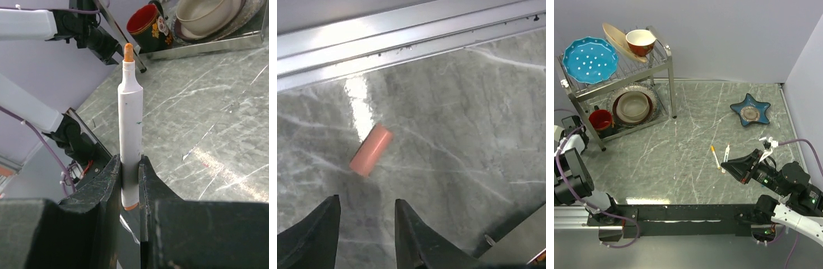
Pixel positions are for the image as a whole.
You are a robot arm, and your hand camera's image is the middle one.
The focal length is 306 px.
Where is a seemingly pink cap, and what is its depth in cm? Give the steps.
Position in the image: (370, 150)
Opposite edges: (356, 173), (385, 128)
Apparent size = sqrt((385 - 356)**2 + (173 - 128)**2) = 54 px
Actual size ~ 3.1 cm
Depth = focal length * actual size / apparent size = 306 * 3.1 / 54 = 17.6 cm
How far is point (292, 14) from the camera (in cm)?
16.9
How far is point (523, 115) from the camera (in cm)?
20.0
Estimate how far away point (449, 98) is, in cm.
18.9
